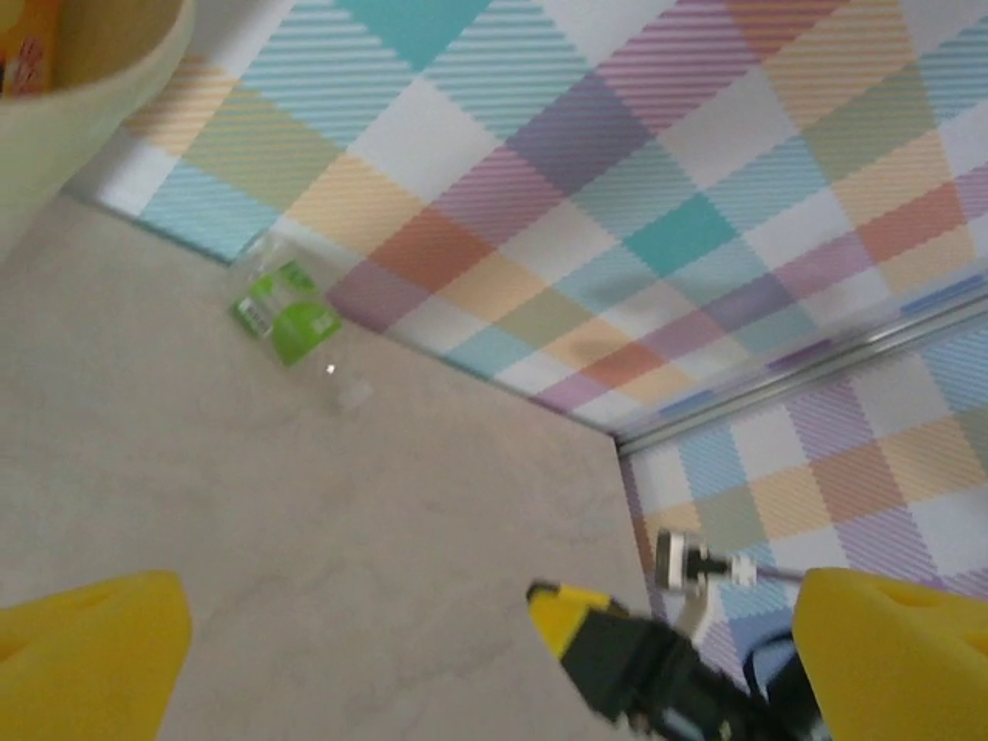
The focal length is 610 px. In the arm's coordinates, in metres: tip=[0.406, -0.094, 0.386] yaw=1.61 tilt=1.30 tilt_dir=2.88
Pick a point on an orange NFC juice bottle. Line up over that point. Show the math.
Orange NFC juice bottle: at (28, 68)
Where the gripper would land: left of the picture
Offset right in the picture: about -0.116 m (as if seen from straight overhead; perspective puts the point's pixel right of the landing spot)
Offset up in the picture: about 0.211 m
Picture right, in the arm's axes = (cos(yaw), sin(yaw)) = (cos(1.61), sin(1.61)) = (-0.039, 0.999)
Picture up, in the arm's axes = (-sin(yaw), cos(yaw)) = (-0.999, -0.039)
Move = offset right * picture right + offset up * picture up = -0.116 * (-0.039, 0.999) + 0.211 * (-0.999, -0.039) = (-0.206, -0.124) m
Target = tip + move = (0.406, -0.094) + (-0.206, -0.124) = (0.200, -0.218) m
Distance to move = sqrt((-0.206)^2 + (-0.124)^2) = 0.240 m
Lined up already (within 0.02 m)? 0.240 >= 0.02, so no
